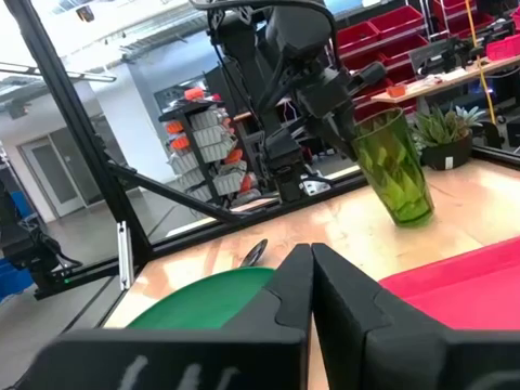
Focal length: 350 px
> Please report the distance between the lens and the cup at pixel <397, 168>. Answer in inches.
19.2 inches or so.
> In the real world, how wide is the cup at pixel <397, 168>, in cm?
About 7.8 centimeters.
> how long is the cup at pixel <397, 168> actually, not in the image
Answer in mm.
I'd guess 174 millimeters.
